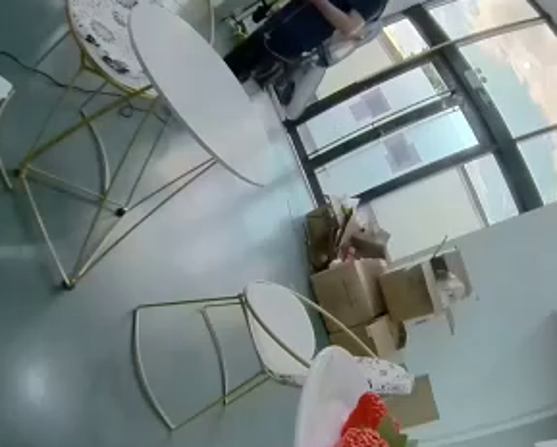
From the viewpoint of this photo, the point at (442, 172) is 362.7 centimeters away.
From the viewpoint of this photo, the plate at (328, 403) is 11.3 centimeters away.
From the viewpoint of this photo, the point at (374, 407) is 12.3 centimeters away.
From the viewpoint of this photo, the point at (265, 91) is 453.1 centimeters away.
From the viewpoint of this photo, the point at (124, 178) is 121.5 centimeters away.
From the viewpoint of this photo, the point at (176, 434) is 80.2 centimeters away.
